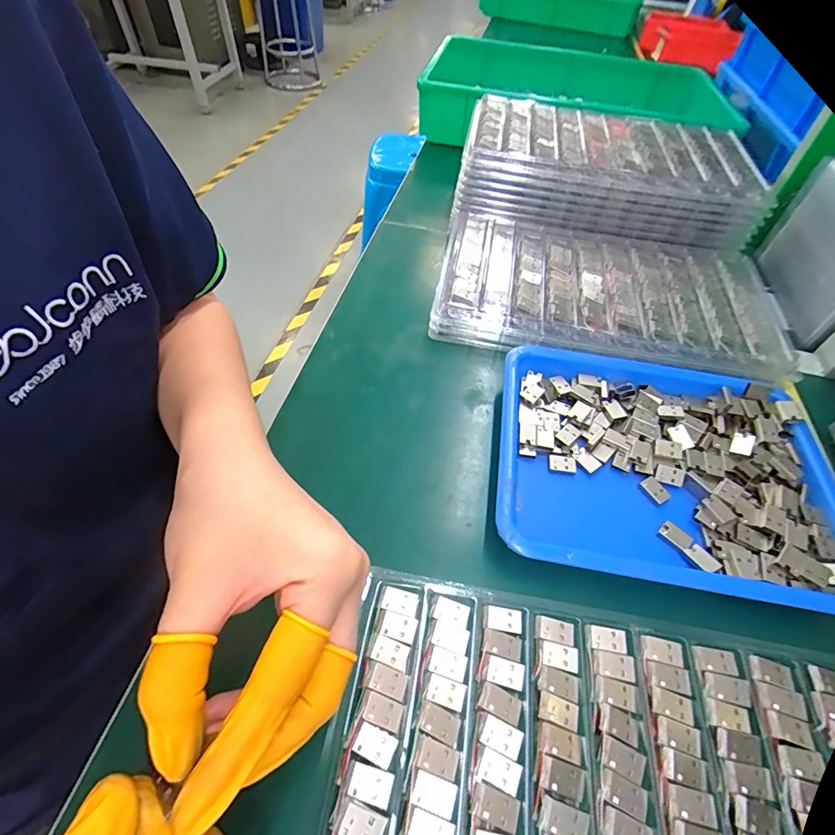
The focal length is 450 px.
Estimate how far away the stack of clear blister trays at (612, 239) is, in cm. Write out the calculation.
Opposite edges: (430, 308), (795, 360)
Physical span ≈ 36.4 cm
Span in the image = √((795 - 430)² + (360 - 308)²) = 369 px
Distance = focal length · physical span / span in the image = 450 · 36.4 / 369 = 44.4 cm
